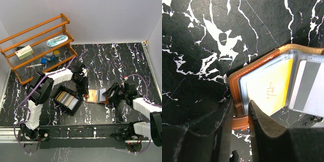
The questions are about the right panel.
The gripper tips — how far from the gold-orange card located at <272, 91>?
About 0.041 metres.
